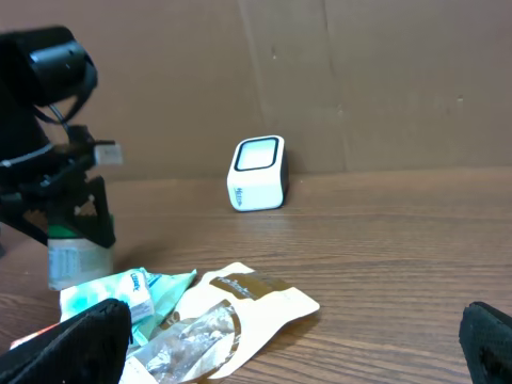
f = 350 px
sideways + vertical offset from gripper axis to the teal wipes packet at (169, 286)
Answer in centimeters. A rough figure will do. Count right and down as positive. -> -15, 19
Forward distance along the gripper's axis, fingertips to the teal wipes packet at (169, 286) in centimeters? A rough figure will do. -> 24
